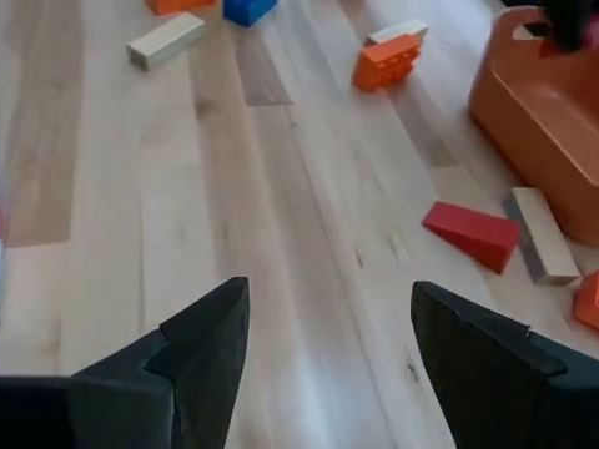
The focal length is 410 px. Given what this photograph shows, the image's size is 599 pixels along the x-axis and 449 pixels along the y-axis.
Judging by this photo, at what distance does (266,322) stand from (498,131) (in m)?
0.253

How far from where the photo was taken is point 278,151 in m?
0.318

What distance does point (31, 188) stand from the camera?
10.57 inches

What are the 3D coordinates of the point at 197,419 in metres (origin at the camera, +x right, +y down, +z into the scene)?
(-0.017, 0.033, 0.067)

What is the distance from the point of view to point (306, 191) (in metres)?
0.299

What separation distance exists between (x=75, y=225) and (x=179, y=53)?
199 mm

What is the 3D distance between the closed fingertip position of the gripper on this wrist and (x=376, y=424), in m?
0.140

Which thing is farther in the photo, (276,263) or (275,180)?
(275,180)

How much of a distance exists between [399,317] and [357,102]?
0.664ft

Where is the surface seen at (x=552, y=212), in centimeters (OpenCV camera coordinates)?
(19.3, -0.9, 30.9)

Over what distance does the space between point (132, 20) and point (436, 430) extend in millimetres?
427

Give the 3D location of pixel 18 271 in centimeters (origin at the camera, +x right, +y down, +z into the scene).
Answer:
(-16.5, 2.7, 23.5)

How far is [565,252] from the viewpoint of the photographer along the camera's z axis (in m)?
0.280

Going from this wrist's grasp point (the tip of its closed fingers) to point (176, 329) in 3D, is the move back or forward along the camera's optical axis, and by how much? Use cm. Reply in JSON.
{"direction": "back", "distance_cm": 3.5}

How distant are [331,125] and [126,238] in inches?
7.37

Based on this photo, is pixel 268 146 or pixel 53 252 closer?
pixel 53 252

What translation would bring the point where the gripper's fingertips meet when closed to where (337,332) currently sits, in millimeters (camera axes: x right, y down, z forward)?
(13, 44, 131)

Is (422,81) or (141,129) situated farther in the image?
(422,81)

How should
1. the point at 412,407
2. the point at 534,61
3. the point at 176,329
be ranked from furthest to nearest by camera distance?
the point at 534,61 → the point at 412,407 → the point at 176,329

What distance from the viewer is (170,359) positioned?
6.3cm

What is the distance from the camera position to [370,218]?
292mm

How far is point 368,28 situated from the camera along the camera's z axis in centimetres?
44.3

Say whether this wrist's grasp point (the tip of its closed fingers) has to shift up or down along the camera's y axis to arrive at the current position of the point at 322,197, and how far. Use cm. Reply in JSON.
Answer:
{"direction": "up", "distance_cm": 3.9}

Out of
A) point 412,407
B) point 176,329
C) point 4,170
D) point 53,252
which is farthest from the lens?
point 4,170

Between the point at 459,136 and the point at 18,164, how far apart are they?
0.348m

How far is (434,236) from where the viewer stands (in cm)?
29.1

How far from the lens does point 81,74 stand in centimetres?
34.0
